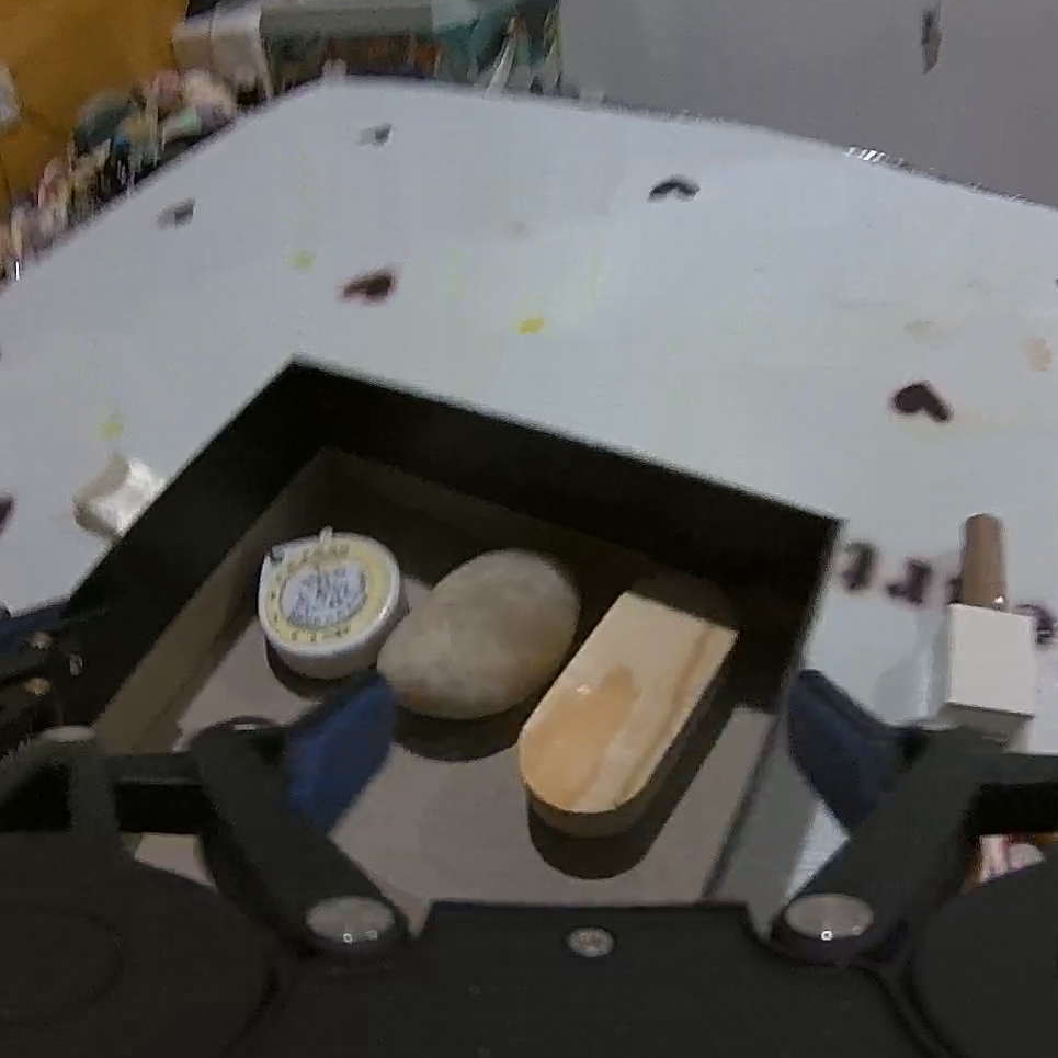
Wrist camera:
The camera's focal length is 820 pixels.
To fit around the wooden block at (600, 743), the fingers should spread 4 centimetres.
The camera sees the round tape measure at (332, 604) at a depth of 26 centimetres.
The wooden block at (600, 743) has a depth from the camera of 22 centimetres.
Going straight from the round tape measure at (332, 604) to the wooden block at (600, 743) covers 10 centimetres.
